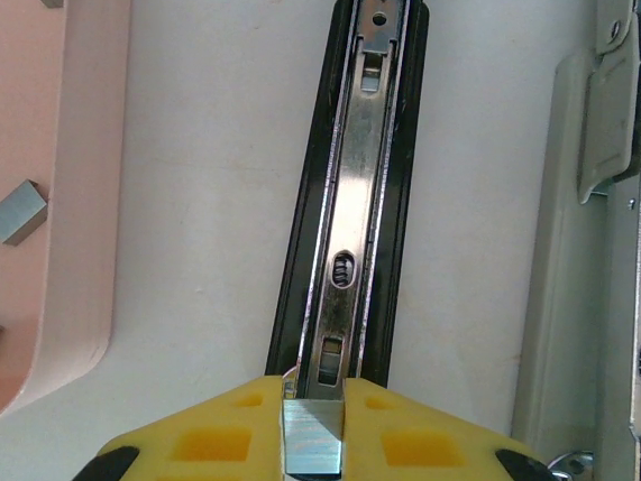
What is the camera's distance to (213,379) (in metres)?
0.137

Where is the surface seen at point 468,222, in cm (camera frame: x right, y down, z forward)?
(4.7, -0.6, 14.0)

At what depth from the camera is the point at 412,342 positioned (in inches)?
5.32

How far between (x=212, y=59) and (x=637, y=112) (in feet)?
0.423

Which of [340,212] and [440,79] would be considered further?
[440,79]

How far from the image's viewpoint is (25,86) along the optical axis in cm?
15.5

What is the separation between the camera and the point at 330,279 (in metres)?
0.112

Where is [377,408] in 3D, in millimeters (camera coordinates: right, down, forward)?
(10, 30, 79)

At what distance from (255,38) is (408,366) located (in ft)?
0.399

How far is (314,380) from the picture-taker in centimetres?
11.1

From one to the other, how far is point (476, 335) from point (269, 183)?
0.081 metres

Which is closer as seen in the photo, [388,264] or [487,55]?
[388,264]

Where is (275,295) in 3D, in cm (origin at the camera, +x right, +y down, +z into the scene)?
(-1.4, 1.7, 14.0)

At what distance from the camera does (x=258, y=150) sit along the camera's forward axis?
0.148 meters

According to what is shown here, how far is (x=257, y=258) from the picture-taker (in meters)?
0.142

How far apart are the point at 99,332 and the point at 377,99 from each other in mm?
105

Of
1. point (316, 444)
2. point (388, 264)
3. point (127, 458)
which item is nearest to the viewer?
point (127, 458)

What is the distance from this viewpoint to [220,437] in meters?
0.070

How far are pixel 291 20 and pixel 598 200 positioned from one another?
115 millimetres

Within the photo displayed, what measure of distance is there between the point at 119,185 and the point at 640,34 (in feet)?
0.521

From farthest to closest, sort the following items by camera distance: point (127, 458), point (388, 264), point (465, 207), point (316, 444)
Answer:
1. point (465, 207)
2. point (388, 264)
3. point (316, 444)
4. point (127, 458)

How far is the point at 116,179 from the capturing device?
0.469ft

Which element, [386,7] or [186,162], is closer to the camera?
[386,7]
